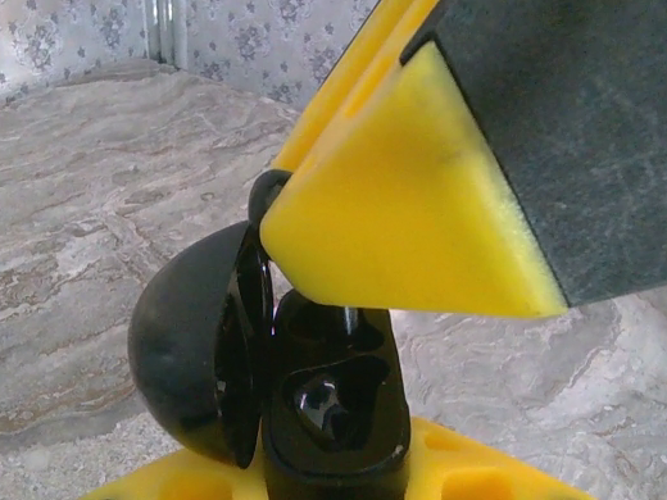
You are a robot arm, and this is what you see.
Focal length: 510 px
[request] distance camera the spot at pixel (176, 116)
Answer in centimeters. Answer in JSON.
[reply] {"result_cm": 56.4}
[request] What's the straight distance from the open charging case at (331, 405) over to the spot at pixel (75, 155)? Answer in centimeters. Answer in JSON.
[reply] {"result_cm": 47.7}
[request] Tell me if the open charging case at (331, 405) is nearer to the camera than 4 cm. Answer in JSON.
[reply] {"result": false}
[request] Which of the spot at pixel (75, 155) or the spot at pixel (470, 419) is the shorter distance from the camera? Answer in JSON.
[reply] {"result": "spot at pixel (470, 419)"}
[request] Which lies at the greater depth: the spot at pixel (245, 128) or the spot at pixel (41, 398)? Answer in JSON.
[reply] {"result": "spot at pixel (245, 128)"}
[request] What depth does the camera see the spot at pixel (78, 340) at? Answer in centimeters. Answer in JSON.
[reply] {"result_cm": 30.7}
